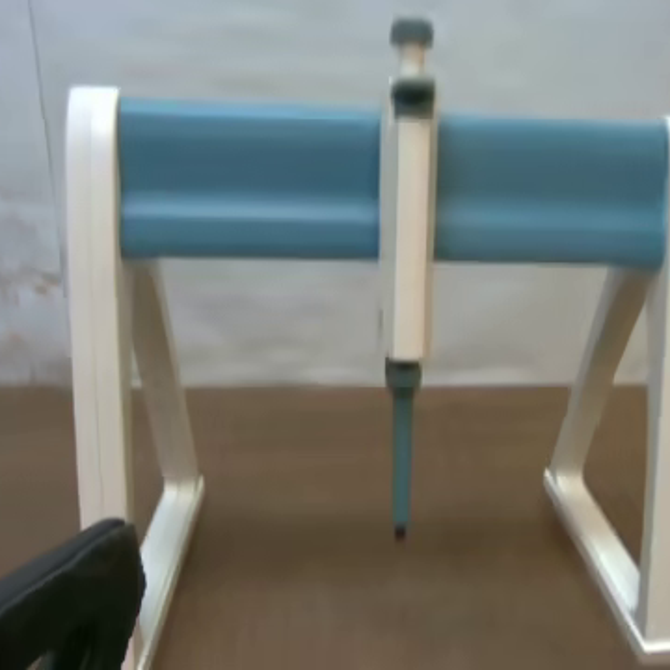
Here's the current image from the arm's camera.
Query: In gripper-forward terms, how far away is the blue-and-white stand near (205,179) from the tips?
Result: 20.8 centimeters.
Query: The gripper must shift which way to line up with the blue-and-white stand, left or right?
Result: Left.
Query: In the wrist image, what vertical offset does the blue-and-white stand have from the end effector's pointing axis?
Result: 0.9 centimeters up.
